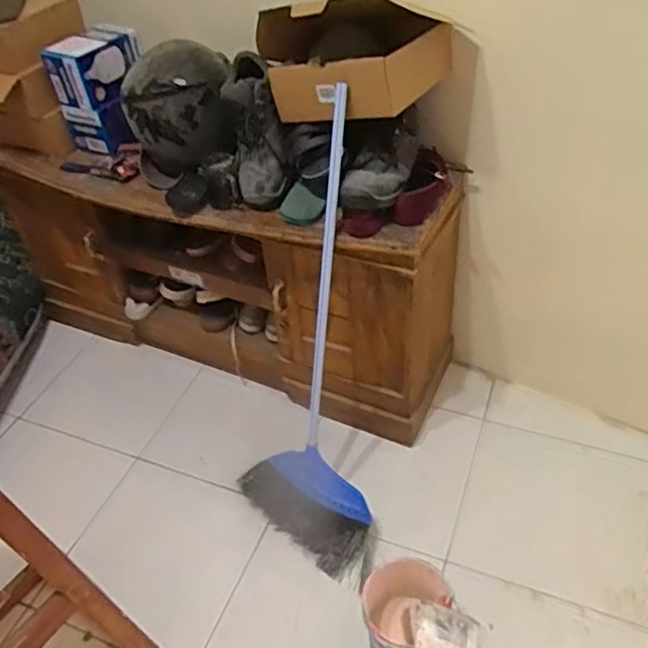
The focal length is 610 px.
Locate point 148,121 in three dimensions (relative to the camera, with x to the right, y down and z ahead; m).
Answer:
(-0.344, -0.396, 1.200)

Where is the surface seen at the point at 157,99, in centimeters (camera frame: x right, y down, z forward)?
(-31.8, -42.9, 117.3)

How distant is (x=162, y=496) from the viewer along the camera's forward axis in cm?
143.2

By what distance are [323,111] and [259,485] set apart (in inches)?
31.11

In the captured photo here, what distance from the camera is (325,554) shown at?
1277mm

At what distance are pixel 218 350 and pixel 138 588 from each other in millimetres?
608

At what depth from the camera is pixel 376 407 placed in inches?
56.96

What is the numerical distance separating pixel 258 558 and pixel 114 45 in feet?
3.653

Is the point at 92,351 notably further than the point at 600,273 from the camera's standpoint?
Yes

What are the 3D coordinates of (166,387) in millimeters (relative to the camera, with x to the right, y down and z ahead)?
(-413, 165, 1613)

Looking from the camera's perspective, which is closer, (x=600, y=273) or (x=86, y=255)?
(x=600, y=273)

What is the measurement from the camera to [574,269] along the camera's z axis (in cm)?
146.8

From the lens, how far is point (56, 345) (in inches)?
66.58

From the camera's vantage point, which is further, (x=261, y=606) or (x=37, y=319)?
(x=37, y=319)

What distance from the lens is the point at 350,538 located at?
128.2 centimetres

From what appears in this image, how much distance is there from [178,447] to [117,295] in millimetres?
440

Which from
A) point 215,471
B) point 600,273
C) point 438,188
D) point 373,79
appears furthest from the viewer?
point 215,471

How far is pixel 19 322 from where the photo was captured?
167.1 cm

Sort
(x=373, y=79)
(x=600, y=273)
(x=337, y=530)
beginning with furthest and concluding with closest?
(x=600, y=273) > (x=337, y=530) > (x=373, y=79)

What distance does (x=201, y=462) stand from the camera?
5.195ft

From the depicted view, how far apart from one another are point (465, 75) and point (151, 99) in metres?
0.599

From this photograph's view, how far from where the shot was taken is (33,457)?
1.483 metres

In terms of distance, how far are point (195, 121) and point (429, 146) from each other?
47.6 centimetres
